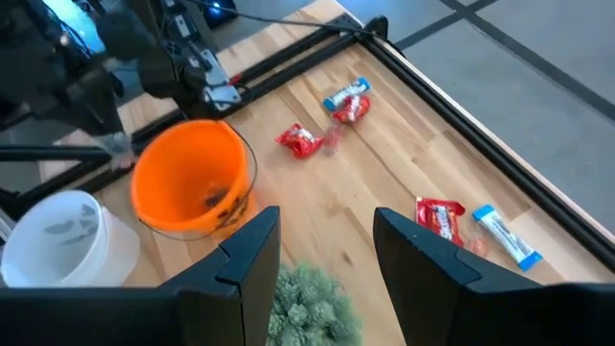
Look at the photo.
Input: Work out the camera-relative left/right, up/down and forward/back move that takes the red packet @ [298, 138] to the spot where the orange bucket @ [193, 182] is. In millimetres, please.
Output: left by 173, down by 74, back by 27
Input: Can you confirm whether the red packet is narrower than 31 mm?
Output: nope
